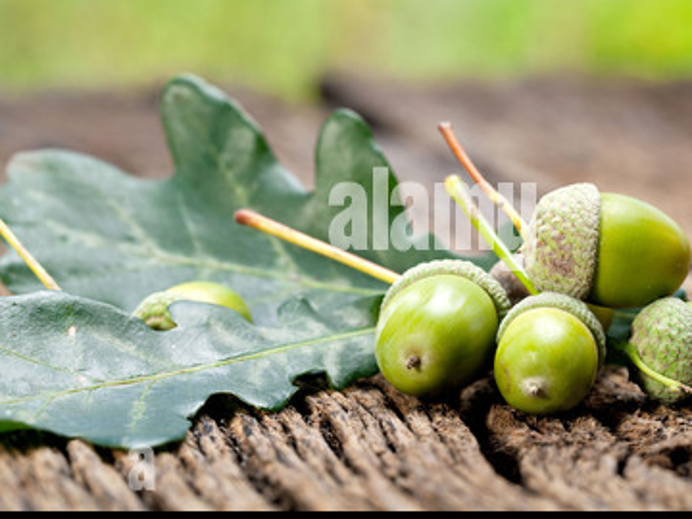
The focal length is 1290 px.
dist the acorn stem @ x=314, y=245 to the spot at pixel x=145, y=427? A rough figure will do. Tell me briefly. About 4 centimetres.
Give me the range from the camera to the spot at pixel x=131, y=287. A rough figure will do. Answer in a sentence. I'd say 21 centimetres.
Tell me the distance from the camera to the green acorn @ x=604, y=248. A rough figure will do. Tell me briefly. Looks like 19 centimetres.
farther from camera: the spot at pixel x=166, y=341 than the spot at pixel x=127, y=266? Yes or no? No.
